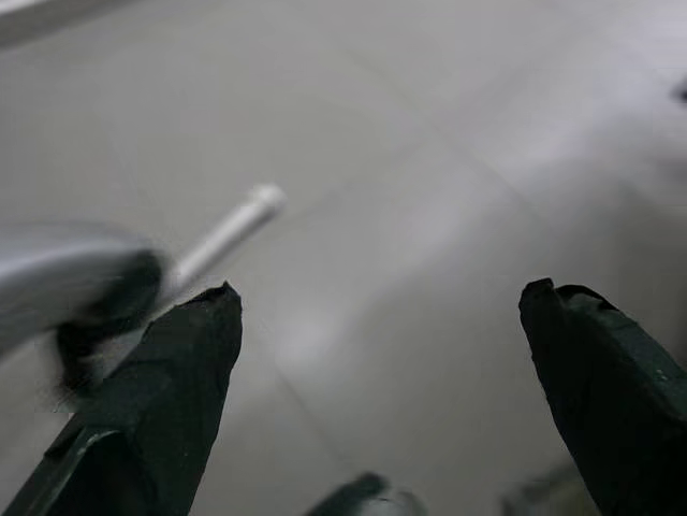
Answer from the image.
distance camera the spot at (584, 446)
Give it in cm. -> Somewhere near 7.6 cm.
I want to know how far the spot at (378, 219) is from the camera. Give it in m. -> I'd estimate 0.808 m.
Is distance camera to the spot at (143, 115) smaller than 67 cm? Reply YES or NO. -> NO
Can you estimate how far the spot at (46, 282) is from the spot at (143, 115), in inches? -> Around 25.9 in, point to point.
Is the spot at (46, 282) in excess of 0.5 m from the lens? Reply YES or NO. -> NO
